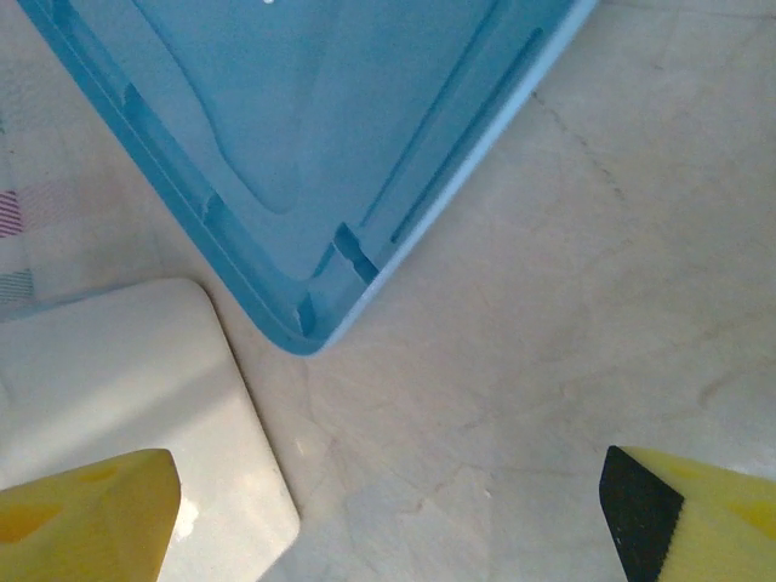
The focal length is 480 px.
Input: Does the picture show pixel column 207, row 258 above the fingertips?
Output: Yes.
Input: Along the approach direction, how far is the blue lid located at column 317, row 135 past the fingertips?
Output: 3.8 inches or so.
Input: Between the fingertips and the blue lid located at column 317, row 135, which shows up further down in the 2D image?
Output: The fingertips are further down in the 2D image.
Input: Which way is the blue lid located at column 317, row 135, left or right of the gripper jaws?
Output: Hmm, left.
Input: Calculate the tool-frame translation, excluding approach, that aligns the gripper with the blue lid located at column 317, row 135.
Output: The gripper should go 0.9 inches left and 2.0 inches up.
